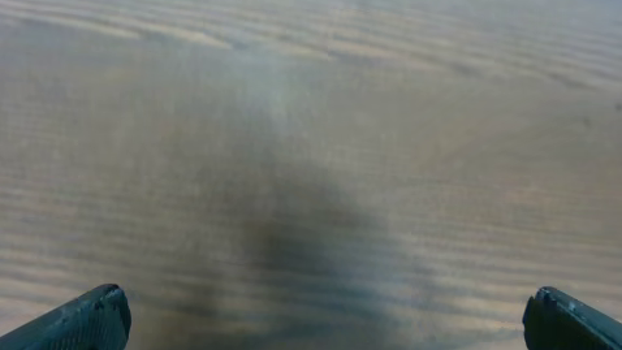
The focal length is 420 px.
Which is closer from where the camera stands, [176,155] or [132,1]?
[176,155]

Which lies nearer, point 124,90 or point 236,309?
point 236,309

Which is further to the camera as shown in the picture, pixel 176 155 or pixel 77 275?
pixel 176 155

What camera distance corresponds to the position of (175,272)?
20.3 centimetres

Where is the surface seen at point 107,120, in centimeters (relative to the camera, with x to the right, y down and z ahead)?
(-11.6, -3.1, 24.6)

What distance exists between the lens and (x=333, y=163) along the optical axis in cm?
24.7

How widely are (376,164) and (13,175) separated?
193 millimetres

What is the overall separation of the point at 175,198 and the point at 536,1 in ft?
1.175

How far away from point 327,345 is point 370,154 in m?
0.112

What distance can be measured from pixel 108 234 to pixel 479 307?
0.186 meters

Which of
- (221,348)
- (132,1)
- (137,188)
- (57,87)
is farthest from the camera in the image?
(132,1)

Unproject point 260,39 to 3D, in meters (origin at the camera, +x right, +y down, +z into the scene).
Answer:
(-0.035, -0.096, 0.298)

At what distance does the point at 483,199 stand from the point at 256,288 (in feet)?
0.457

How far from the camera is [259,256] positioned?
0.212m

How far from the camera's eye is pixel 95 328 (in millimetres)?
85

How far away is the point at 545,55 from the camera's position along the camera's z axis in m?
0.328

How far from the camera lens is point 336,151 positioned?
252 mm

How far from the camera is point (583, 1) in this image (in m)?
0.382

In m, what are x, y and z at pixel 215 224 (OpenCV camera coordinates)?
(-0.048, 0.025, 0.219)

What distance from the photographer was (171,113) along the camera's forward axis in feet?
0.832

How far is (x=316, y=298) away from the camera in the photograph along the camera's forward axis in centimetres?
20.3

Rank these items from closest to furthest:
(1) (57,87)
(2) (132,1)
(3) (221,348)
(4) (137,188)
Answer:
(3) (221,348), (4) (137,188), (1) (57,87), (2) (132,1)

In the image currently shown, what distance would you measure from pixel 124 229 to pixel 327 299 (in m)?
0.105
